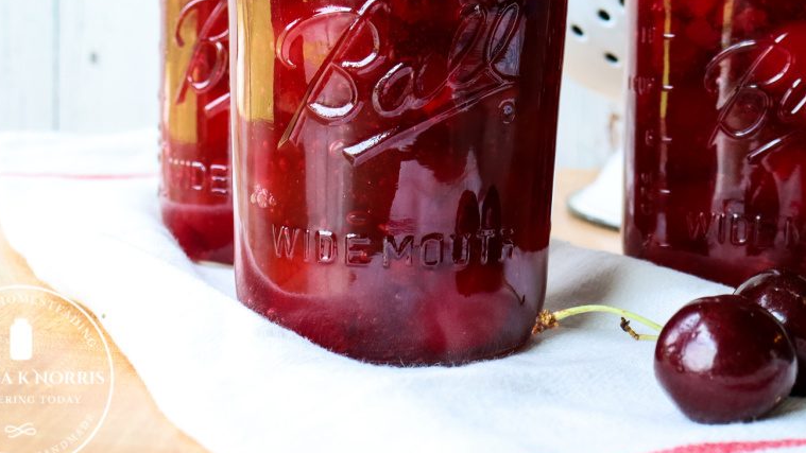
What depth would a depth sensor at the camera report for the dark red cherry located at (724, 361)?
Options: 0.205 m | 0.422 m
Answer:
0.422 m
What's the distance from my viewpoint to the jar filled with cherry filling located at (396, 73)?
Options: 0.689 m | 0.445 m
Answer:
0.445 m
i need the depth for the spot at (737, 151)
Options: 0.336 m | 0.510 m
Answer:
0.510 m
